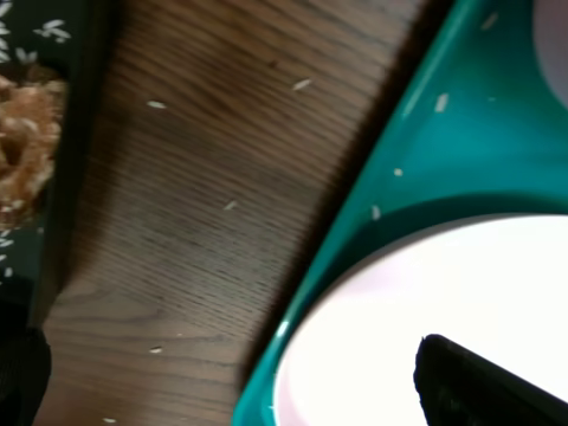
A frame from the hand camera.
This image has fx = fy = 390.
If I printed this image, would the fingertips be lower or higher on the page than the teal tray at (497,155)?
In the image, the fingertips appear lower than the teal tray at (497,155).
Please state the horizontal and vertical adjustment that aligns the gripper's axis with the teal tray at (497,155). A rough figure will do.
Move the gripper 10 centimeters to the right and 3 centimeters up.
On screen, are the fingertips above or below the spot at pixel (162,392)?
In the image, the fingertips are above the spot at pixel (162,392).
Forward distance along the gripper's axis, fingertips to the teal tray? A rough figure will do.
Still 7 centimeters.
